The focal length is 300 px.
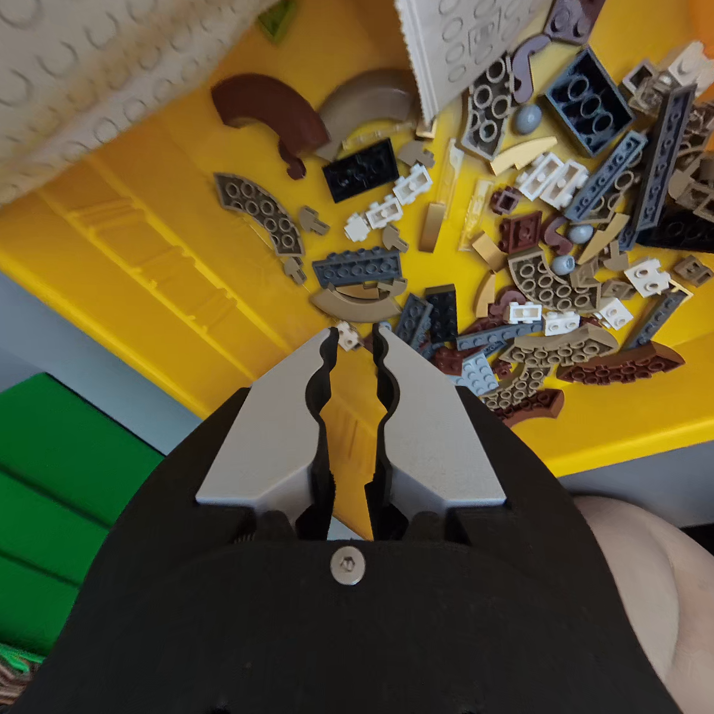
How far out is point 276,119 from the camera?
12.4 cm

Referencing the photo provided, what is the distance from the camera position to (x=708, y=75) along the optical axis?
0.337ft

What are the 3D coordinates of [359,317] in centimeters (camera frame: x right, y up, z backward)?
(0.2, 2.3, -17.8)

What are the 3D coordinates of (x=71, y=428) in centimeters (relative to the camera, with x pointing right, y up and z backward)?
(-16.6, -4.2, -17.5)

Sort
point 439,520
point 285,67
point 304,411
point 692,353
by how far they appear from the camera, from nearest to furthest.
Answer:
point 439,520, point 304,411, point 285,67, point 692,353

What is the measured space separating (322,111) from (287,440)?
0.440 ft

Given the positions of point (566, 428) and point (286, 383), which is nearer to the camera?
point (286, 383)

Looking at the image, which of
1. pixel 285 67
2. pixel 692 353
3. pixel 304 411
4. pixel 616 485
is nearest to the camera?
pixel 304 411

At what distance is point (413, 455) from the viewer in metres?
0.073

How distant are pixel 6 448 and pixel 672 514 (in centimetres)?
46.8

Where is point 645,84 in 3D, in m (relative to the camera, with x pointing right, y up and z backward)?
(0.102, 0.096, -0.106)

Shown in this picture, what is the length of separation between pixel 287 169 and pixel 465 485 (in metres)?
0.150

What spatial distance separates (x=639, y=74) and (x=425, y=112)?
0.080 m

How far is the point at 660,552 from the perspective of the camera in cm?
20.5

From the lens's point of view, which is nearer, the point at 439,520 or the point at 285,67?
the point at 439,520

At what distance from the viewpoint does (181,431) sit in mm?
197

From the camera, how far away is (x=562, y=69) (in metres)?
0.109

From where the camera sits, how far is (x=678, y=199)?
0.127 metres

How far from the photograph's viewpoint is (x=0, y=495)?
14.0 centimetres

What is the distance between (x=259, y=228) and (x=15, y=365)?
6.65 inches

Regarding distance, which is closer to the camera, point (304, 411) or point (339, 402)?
point (304, 411)

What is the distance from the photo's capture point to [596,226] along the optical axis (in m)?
0.142
